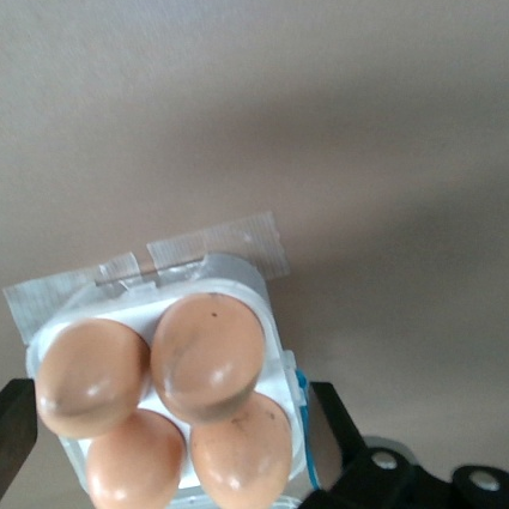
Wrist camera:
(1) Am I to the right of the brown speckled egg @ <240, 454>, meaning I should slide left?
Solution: no
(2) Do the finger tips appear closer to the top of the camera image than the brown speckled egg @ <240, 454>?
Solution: yes
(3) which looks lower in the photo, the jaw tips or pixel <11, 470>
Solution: pixel <11, 470>
